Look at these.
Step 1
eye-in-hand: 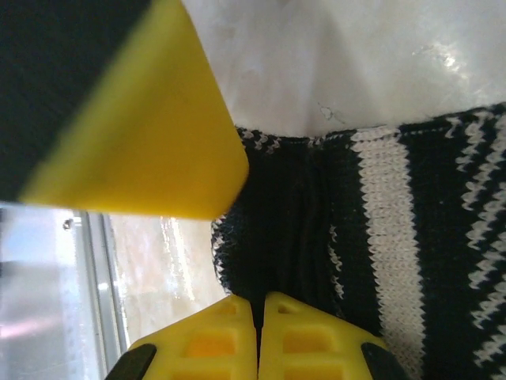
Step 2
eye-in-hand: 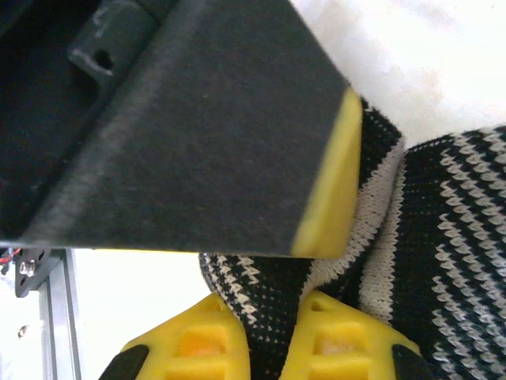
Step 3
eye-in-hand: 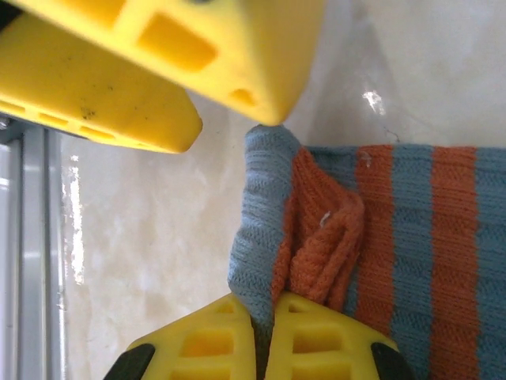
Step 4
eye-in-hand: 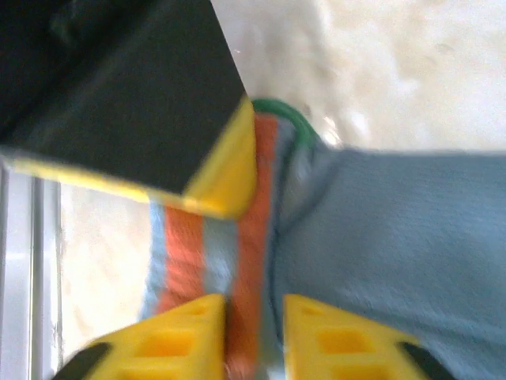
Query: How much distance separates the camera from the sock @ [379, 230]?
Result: 10.3 centimeters.
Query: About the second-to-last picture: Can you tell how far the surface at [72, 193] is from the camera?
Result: 17.6 centimeters.
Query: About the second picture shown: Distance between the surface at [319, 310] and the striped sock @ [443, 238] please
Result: 3.8 centimeters.
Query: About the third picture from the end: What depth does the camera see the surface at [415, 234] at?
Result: 8.6 centimeters.
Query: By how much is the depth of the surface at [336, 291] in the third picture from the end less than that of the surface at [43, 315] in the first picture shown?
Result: 24.9 centimeters.
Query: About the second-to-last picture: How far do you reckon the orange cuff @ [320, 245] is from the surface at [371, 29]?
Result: 7.8 centimeters.
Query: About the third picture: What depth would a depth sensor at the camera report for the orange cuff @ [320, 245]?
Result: 8.9 centimeters.
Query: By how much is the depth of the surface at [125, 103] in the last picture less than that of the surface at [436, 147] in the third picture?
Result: 2.7 centimeters.
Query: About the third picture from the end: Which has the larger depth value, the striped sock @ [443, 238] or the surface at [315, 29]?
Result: The surface at [315, 29].
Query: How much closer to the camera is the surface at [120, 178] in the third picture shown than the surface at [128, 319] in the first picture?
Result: 3.5 centimeters.
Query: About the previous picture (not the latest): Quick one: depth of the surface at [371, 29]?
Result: 10.8 centimeters.
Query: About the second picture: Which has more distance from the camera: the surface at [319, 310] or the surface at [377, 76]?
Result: The surface at [377, 76].
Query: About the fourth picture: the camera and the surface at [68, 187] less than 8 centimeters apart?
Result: No.
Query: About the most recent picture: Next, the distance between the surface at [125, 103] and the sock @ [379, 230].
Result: 8.5 centimeters.
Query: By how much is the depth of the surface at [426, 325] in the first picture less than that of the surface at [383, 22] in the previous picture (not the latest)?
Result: 3.9 centimeters.
